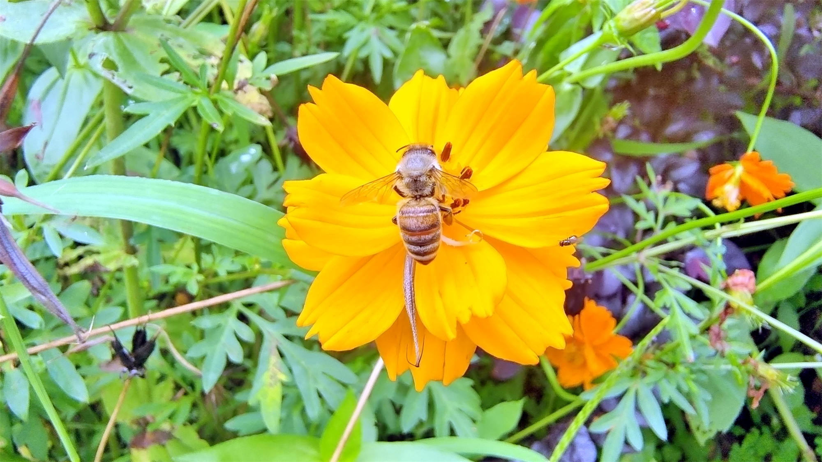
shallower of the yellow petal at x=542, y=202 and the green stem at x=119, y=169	yellow petal
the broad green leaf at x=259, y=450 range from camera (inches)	5
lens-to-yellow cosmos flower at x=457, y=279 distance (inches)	4
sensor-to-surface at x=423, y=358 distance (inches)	4
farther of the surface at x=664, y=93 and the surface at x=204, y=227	surface at x=664, y=93
